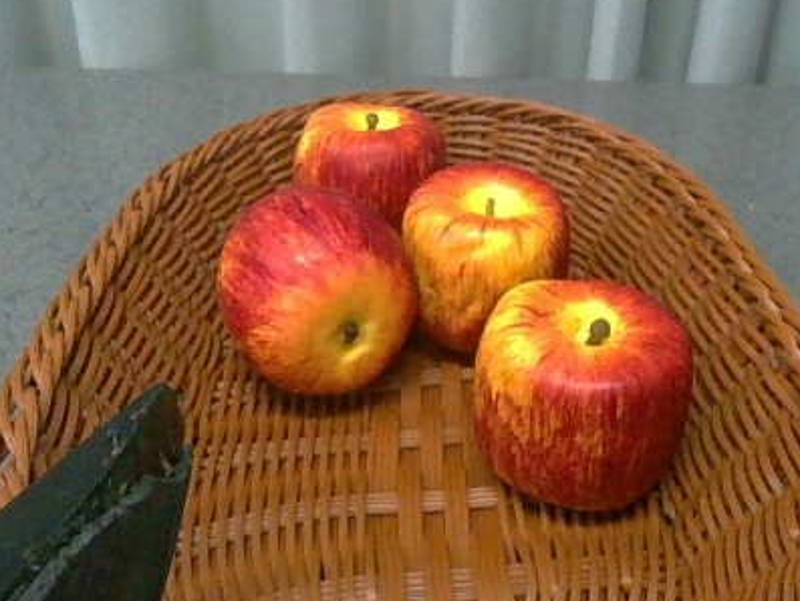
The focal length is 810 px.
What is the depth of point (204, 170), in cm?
36.1
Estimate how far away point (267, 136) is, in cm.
38.9
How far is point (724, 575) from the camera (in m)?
0.220
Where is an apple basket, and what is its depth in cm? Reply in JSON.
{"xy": [434, 577], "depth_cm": 24.0}
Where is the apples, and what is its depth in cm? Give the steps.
Pixel: (585, 382)
Edges: (577, 509), (588, 281)
Apparent size = √((588 − 577)² + (509 − 281)²) = 228 px
Physical size ≈ 7.1 cm
Distance from the camera = focal length × physical size ÷ apparent size = 810 × 7.1 ÷ 228 = 25.2 cm
